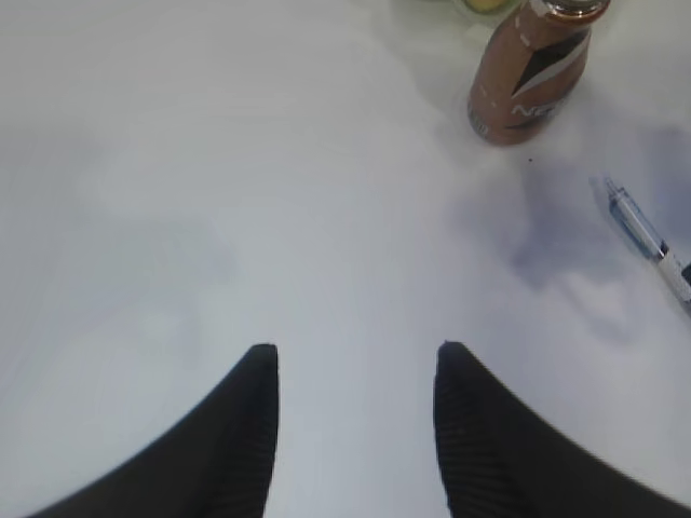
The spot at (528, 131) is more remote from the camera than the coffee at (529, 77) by 5.7 centimetres.
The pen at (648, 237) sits 35.2 centimetres from the camera.
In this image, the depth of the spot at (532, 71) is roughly 28.7 centimetres.
